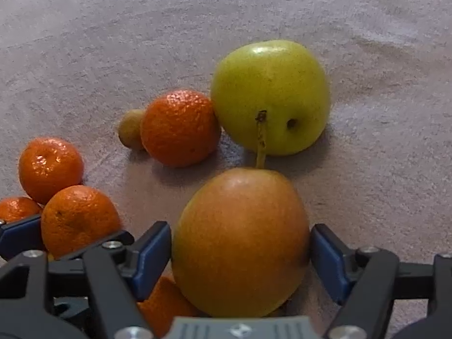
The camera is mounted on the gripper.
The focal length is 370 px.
Q1. If a person has spotted the small brown fruit at pixel (130,129), is looking rightward in the picture the right advice for finding the red-yellow pear?
A1. yes

Q2. Of the small brown fruit at pixel (130,129) or the green apple, which would a left-moving sweep hit last?
A2. the small brown fruit

Q3. If both were the same real size, which would look smaller in the photo: the red-yellow pear or the green apple?
A3. the green apple

